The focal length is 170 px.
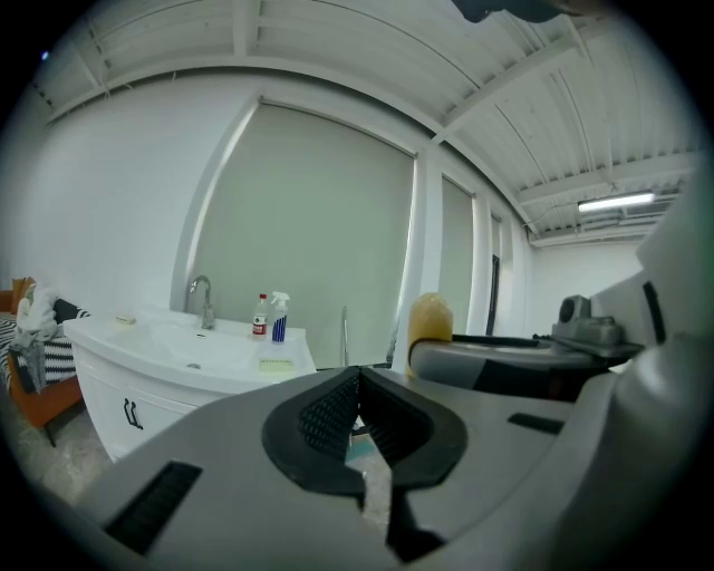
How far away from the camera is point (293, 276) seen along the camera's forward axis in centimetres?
106.3

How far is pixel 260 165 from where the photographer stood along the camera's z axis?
954 millimetres

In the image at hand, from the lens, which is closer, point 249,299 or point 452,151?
point 249,299

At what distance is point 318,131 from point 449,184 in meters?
1.547

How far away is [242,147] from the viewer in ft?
2.922

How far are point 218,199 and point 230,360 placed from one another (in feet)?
3.284

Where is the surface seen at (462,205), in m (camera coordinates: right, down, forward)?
(1.312, -0.991, 1.774)

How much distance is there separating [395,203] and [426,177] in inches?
16.20

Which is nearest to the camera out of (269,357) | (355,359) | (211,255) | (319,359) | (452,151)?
(269,357)

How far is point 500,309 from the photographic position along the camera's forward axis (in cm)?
211.2

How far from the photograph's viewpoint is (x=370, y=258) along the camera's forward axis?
128.8 cm

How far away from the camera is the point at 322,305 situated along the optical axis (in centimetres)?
114.4

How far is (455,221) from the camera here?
170.0cm

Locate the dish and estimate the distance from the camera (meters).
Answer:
(275,365), 0.536 meters

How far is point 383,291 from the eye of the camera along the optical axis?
4.382 ft

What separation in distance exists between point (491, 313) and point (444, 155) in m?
2.235

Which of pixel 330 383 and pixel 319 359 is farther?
pixel 319 359

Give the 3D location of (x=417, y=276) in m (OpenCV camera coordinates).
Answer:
(0.491, -0.076, 1.303)
